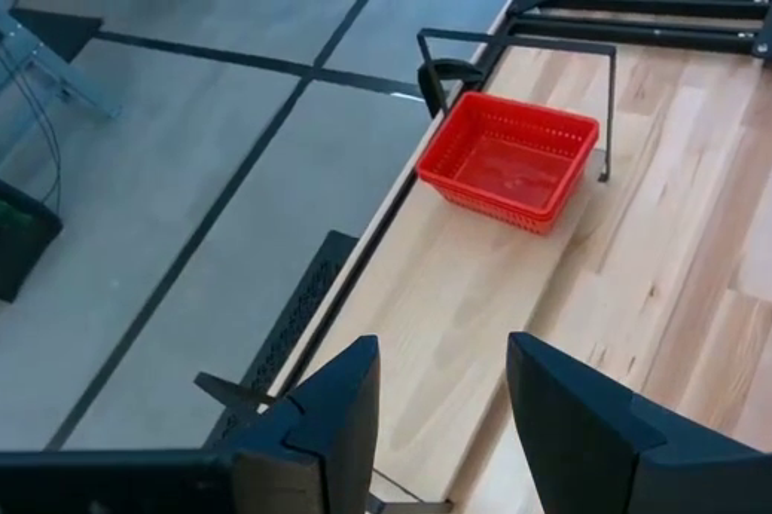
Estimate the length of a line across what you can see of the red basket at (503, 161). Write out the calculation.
Real span ≈ 15.9 cm
Edges: (439, 130), (577, 181)
Span in pixels = sqrt((577 - 439)^2 + (181 - 130)^2) = 147 px
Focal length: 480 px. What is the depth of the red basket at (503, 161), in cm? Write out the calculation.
Distance = focal length * real span / span in pixels = 480 * 15.9 / 147 = 51.9 cm
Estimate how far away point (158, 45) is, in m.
2.898
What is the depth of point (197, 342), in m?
1.782
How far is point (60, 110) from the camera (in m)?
2.935
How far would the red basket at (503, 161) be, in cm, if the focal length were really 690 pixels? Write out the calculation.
Distance = focal length * real span / span in pixels = 690 * 15.9 / 147 = 74.6 cm
